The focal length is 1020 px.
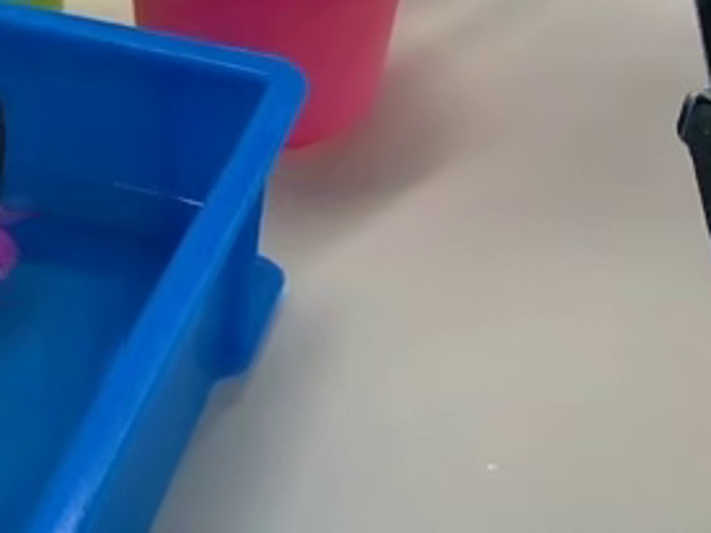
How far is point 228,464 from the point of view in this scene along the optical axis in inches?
10.50

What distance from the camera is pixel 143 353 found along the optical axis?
19.4 centimetres

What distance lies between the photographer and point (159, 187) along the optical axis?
28.9 centimetres

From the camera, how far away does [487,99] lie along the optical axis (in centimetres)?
39.0

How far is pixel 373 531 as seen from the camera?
259mm

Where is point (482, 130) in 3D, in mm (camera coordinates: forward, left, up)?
(376, -46, 51)

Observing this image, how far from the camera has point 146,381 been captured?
7.54 inches

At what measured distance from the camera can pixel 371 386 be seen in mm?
290

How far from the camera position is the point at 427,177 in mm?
353

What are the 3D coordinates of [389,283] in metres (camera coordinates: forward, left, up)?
(0.318, -0.009, -0.005)

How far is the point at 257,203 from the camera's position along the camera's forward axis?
0.825 ft
